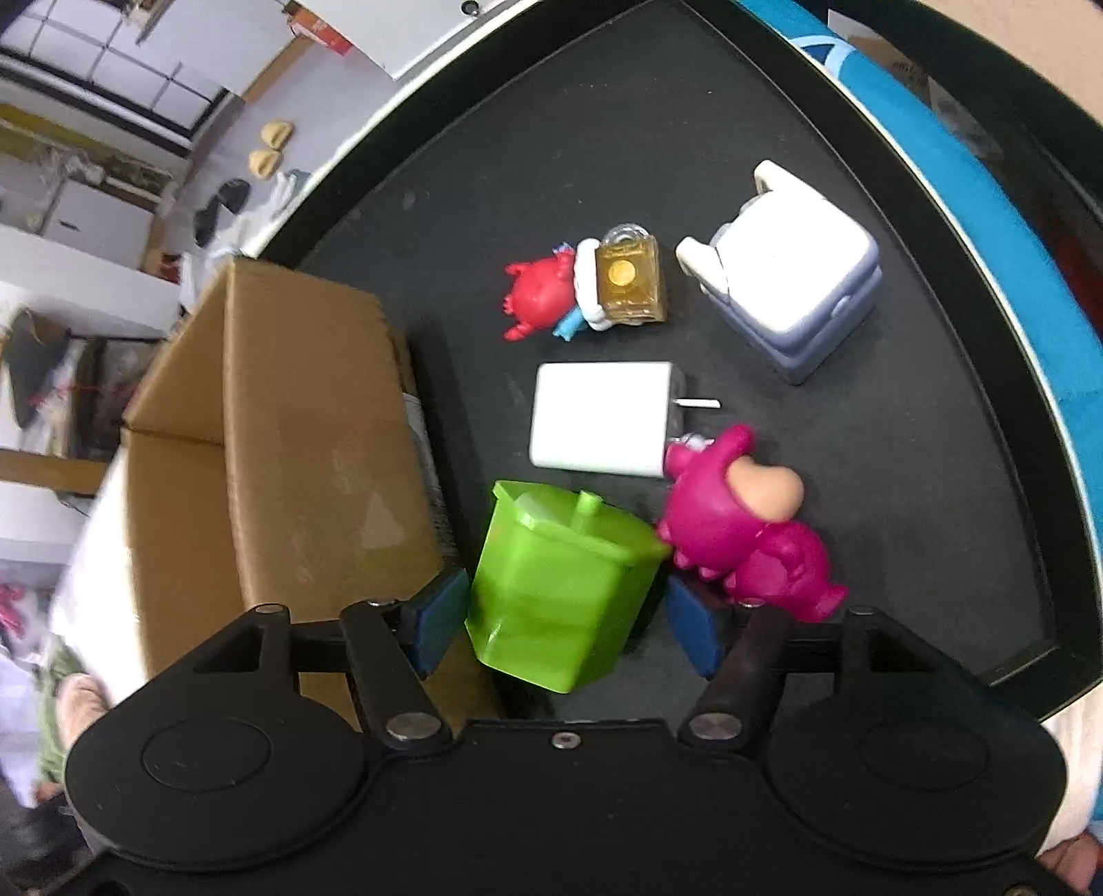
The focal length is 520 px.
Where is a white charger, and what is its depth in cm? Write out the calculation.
Location: (605, 417)
Edge pixels: (532, 408), (682, 422)
Size in the image = √((682 − 532)² + (422 − 408)²) = 151 px
True size ≈ 5.1 cm
Distance = focal length × true size / size in the image = 520 × 5.1 / 151 = 17.6 cm
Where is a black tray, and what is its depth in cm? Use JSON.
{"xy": [895, 413], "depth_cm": 14.0}
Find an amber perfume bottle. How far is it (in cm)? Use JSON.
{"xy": [631, 283], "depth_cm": 16.3}
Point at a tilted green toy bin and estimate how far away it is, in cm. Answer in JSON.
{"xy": [558, 586], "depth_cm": 12.0}
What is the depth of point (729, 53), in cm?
17.1
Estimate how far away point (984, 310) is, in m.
0.11
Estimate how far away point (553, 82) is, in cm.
21.5
